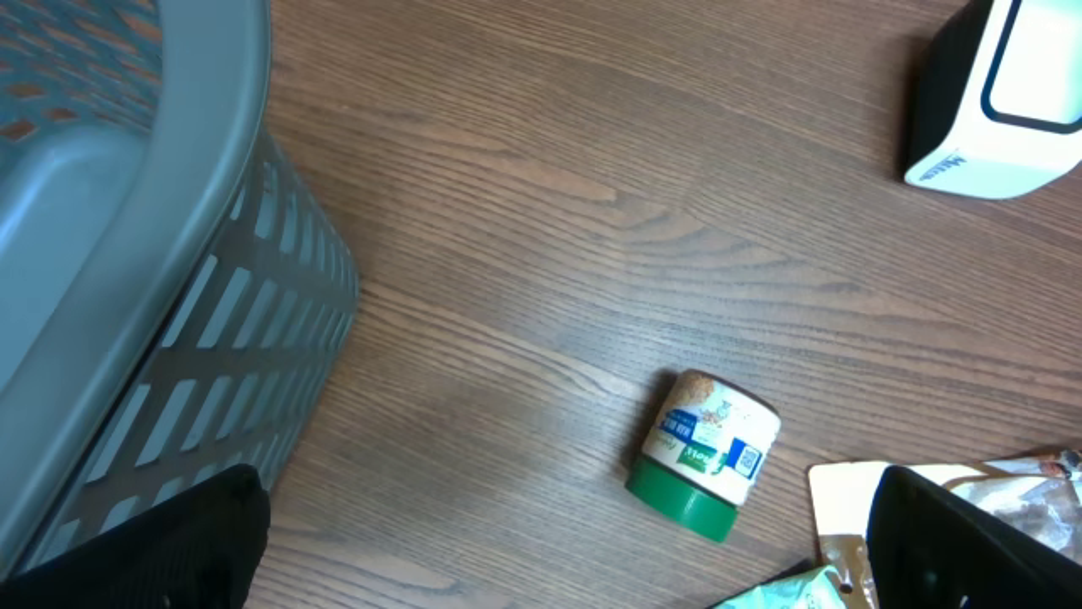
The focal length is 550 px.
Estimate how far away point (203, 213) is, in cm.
9.8
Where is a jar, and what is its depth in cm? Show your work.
Position in the image: (697, 467)
Edge pixels: (671, 518), (736, 388)
Apparent size = sqrt((736 - 671)^2 + (518 - 388)^2) = 145 px
Real size: about 8.2 cm
Distance from the camera = focal length * real size / apparent size = 550 * 8.2 / 145 = 31.1 cm
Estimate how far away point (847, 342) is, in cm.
38.6
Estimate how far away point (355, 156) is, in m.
0.383
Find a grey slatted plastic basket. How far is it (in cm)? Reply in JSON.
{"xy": [178, 273], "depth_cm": 9.9}
